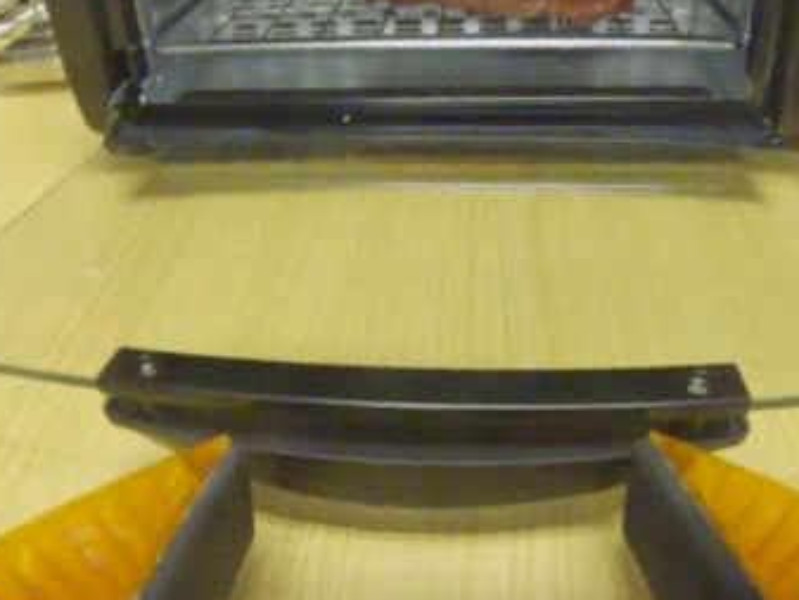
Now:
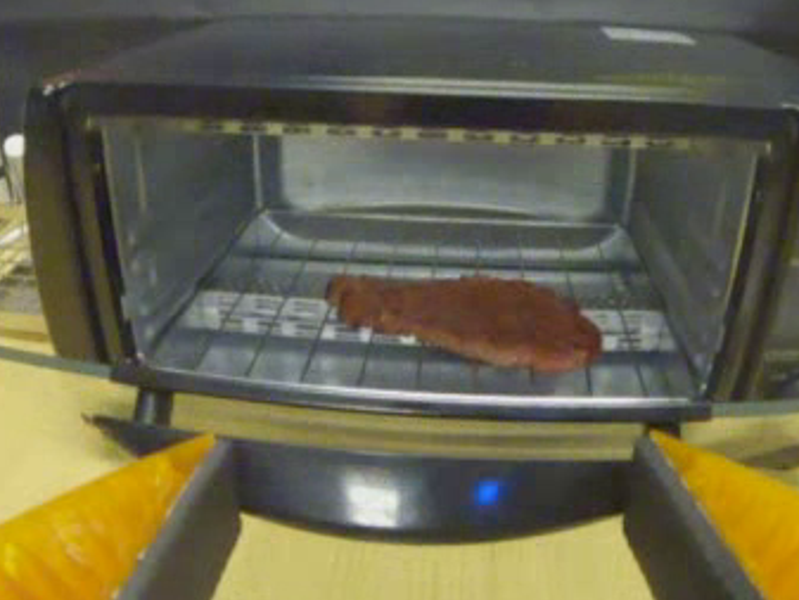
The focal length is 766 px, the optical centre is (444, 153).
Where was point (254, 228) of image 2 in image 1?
out of view
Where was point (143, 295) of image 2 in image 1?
out of view
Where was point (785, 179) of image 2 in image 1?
out of view
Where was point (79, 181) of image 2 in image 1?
out of view
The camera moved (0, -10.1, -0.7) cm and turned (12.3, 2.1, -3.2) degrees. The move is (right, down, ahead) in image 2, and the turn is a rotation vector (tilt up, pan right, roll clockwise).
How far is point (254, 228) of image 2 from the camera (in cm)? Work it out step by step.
Same point in image 1: out of view, so can't triangulate
Estimated depth: about 49.0 cm
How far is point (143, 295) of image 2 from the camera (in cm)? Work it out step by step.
Same point in image 1: out of view, so can't triangulate
Estimated depth: about 32.7 cm
